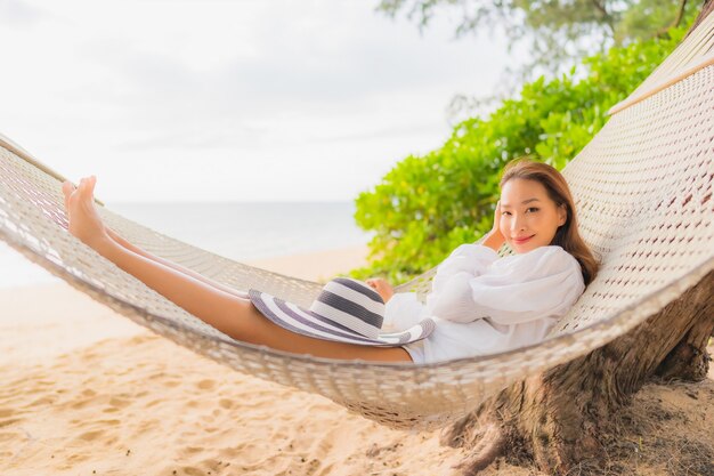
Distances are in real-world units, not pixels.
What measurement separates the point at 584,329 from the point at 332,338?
67cm

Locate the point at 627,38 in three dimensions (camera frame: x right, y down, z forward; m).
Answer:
(3.32, -2.45, 7.15)

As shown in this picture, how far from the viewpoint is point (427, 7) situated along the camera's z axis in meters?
6.76

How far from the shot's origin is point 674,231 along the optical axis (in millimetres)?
1266

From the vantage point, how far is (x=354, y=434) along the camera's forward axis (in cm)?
226

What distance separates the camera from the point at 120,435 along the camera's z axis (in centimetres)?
227

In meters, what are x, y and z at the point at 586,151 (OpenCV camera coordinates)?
(0.94, -0.36, 2.39)

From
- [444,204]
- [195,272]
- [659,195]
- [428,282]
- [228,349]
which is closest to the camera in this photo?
[228,349]

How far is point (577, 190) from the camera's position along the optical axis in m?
2.17

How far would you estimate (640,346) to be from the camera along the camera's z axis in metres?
1.79

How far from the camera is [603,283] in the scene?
141 cm

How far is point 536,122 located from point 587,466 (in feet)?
9.13

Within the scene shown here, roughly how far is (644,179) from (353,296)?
0.92 meters

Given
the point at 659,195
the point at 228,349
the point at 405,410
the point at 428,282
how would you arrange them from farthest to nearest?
the point at 428,282 > the point at 659,195 > the point at 405,410 > the point at 228,349

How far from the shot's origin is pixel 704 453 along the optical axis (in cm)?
165

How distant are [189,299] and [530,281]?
0.88 m

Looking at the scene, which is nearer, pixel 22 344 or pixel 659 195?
pixel 659 195

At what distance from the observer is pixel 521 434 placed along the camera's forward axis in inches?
68.1

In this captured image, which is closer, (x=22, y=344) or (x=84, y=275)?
(x=84, y=275)

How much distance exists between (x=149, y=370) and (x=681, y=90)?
9.12ft

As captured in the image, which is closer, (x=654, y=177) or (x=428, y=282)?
(x=654, y=177)

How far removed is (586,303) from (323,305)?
67cm

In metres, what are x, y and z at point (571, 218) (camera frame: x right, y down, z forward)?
(0.62, -0.06, 1.69)
